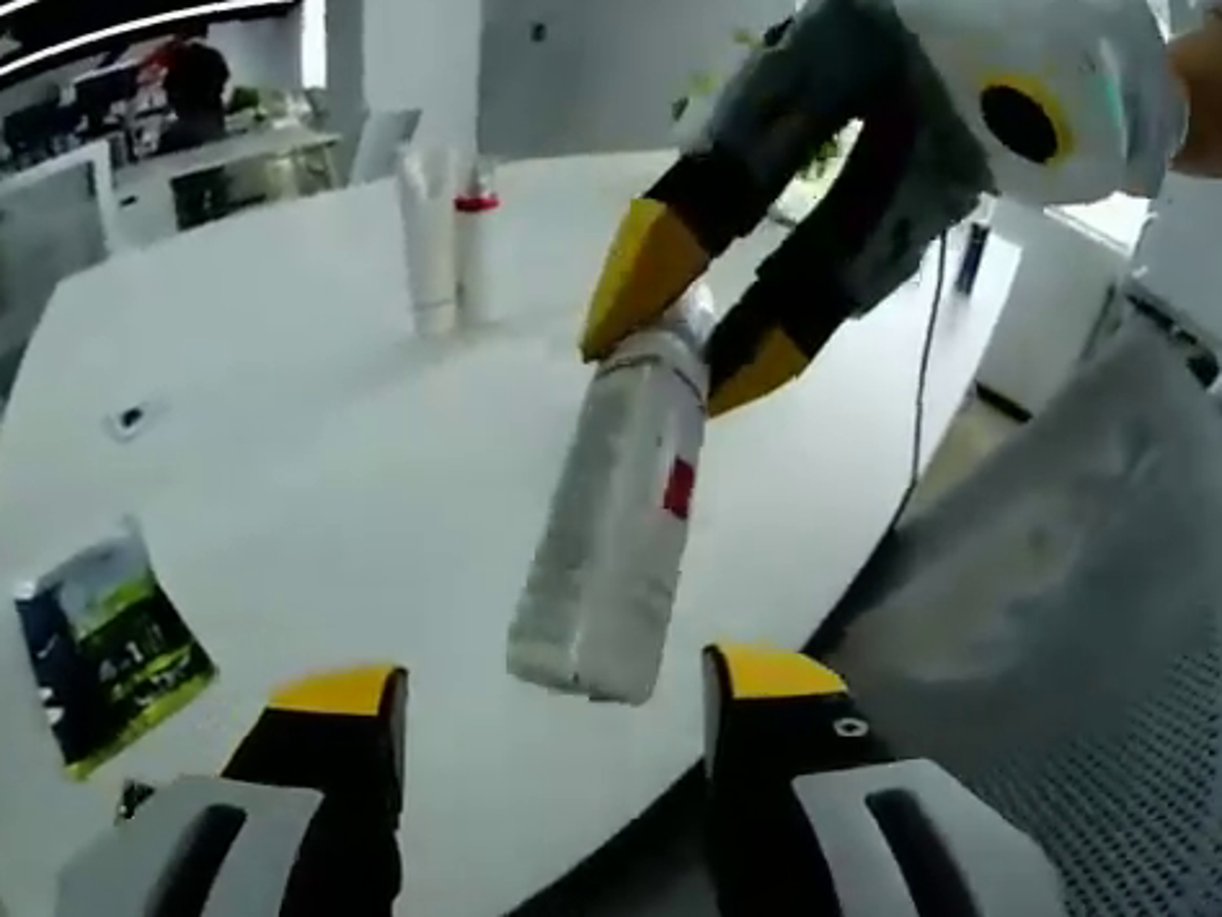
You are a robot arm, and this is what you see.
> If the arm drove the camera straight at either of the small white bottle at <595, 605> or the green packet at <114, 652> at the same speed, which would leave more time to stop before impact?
the green packet
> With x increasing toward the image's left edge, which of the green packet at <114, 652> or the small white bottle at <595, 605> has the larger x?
the green packet
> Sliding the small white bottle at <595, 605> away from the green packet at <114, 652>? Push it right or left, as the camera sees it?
right
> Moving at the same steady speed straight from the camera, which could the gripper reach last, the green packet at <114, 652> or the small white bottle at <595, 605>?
the green packet
